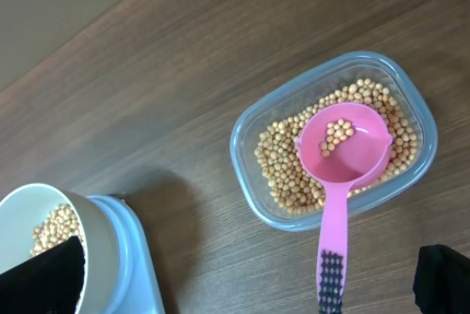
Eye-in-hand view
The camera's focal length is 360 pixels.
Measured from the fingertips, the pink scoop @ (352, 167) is 0.227 m away.
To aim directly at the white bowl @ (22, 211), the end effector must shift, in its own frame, down.
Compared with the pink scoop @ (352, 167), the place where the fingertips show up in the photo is lower.
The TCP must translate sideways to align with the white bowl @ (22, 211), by 0.267 m left.
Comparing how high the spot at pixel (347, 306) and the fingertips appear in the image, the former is lower.
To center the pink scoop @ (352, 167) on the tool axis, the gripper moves 0.082 m right and 0.085 m down.
